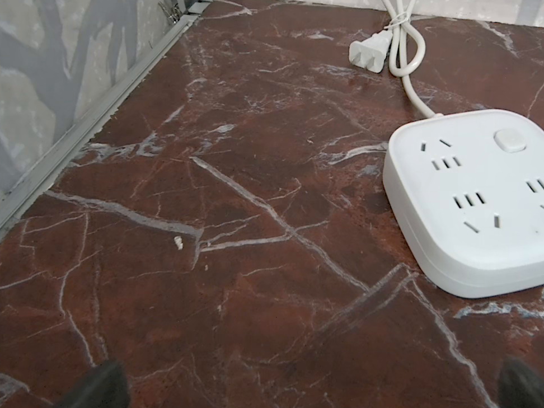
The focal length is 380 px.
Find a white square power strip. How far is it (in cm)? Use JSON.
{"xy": [502, 214], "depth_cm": 18.5}
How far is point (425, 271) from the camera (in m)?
0.192
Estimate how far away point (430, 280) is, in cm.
19.4
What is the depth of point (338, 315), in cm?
18.4
